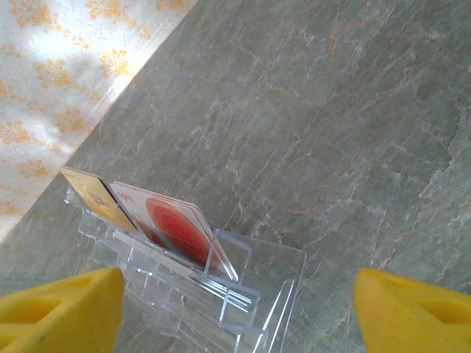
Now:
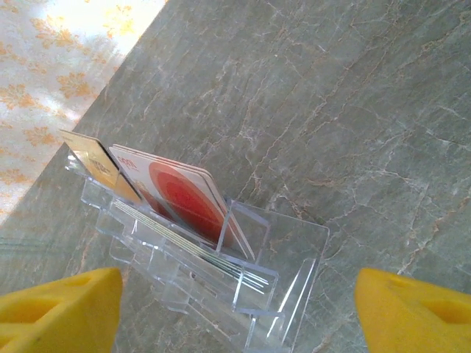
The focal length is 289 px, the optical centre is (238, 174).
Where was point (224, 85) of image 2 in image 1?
[211, 123]
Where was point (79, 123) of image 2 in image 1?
[72, 156]
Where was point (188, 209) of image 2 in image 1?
[179, 238]
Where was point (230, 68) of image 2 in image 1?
[217, 108]
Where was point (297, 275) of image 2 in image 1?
[279, 295]
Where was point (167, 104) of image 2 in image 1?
[159, 140]
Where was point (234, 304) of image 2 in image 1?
[220, 320]
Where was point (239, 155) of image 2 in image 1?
[226, 187]
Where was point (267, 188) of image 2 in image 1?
[251, 217]
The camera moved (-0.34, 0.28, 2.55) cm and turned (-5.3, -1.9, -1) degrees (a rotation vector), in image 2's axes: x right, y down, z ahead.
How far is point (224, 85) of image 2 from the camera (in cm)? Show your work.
Same point in image 1: (211, 123)
Lens distortion: small
With the camera's turn undone = (211, 123) rotated by (5.3, 1.9, 1) degrees = (221, 95)
Disparity in y = 95 − 85 = 10 px
Pixels from centre = 95 − 174 = -79 px
Depth = (focal length × move down − pixels from centre × move ahead) ÷ disparity = (289 × 0.28 − (-79) × 2.55) ÷ 10 = (80.92 − (-201.45)) ÷ 10 = 282.37 ÷ 10 = 28.2 cm
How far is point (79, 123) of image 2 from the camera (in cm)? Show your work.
Same point in image 1: (72, 156)
Lens distortion: small
With the camera's turn undone = (72, 156) rotated by (5.3, 1.9, 1) degrees = (83, 127)
Disparity in x = 83 − 79 = 4 px, too small to triangulate
Depth ≈ 53.2 cm
